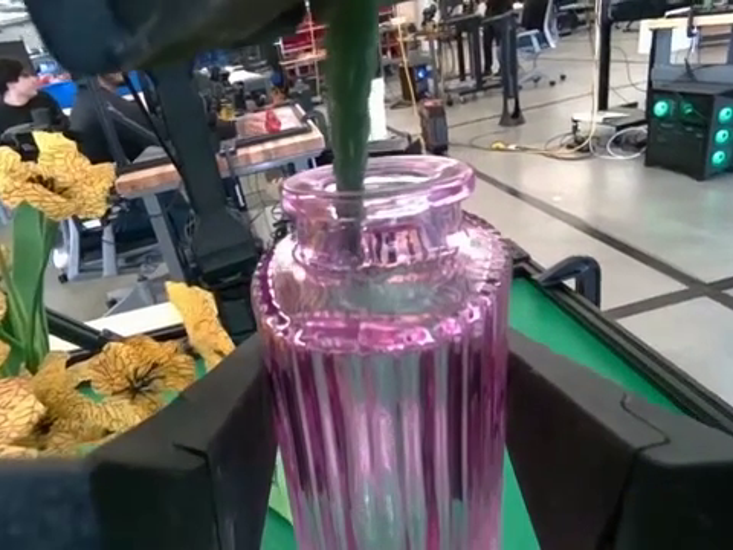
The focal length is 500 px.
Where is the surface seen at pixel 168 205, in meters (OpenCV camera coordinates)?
(-0.759, -0.265, 1.838)

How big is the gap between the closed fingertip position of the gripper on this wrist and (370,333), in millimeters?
32

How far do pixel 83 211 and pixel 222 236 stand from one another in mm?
371

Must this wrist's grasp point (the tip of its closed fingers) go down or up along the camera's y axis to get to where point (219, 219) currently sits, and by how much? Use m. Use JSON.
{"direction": "up", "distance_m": 0.078}

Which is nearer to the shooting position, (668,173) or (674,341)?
(674,341)

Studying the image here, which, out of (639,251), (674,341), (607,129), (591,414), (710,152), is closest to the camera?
(591,414)

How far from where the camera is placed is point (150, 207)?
1.799 m

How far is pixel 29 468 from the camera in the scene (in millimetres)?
34

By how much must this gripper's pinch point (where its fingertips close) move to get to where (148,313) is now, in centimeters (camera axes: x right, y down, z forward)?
(-32.6, 4.0, 60.2)

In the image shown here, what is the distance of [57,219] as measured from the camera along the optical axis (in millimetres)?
162

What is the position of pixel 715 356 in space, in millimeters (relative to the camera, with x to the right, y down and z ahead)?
(1105, 260, 1658)

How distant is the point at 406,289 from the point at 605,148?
388.9 centimetres

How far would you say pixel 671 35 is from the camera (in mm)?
3106

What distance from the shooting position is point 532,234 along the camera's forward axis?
8.650ft

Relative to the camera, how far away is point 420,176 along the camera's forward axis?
0.088 meters

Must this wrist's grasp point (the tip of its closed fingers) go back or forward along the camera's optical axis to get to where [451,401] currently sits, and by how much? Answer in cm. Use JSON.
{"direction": "back", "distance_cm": 2.5}

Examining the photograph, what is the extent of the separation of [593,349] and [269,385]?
49.1 centimetres

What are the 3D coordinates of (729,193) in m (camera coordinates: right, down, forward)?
(1.845, -0.417, 2.662)

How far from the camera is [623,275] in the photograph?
7.089 feet

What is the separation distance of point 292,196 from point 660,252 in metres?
2.537

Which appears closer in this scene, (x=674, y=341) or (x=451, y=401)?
(x=451, y=401)

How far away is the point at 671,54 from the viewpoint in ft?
10.275

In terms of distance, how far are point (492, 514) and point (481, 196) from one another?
10.591 feet

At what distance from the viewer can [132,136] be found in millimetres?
1929

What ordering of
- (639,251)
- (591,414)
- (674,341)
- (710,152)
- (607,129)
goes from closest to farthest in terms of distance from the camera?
(591,414)
(674,341)
(639,251)
(710,152)
(607,129)

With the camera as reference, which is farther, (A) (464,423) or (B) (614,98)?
(B) (614,98)

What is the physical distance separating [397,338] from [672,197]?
3.139 metres
